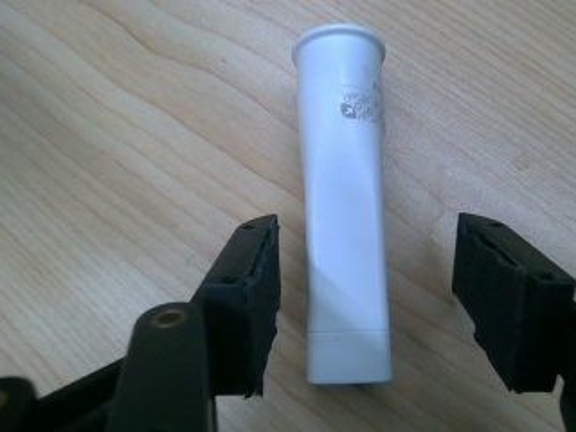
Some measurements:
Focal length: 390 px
Question: I'm curious how long the white tube is. Tell me briefly.
Answer: Approximately 8.7 centimetres.

Question: Does the white tube have a width larger than 4 centimetres? Reply YES or NO.
Answer: NO.

